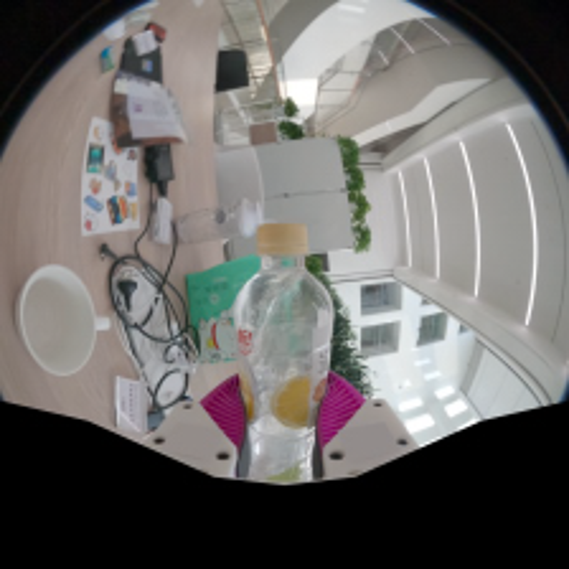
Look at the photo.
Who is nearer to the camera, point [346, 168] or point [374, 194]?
Point [346, 168]
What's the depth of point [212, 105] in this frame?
Around 0.69 m
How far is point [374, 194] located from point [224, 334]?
Around 7.56 m
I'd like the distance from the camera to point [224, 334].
Around 0.49 m
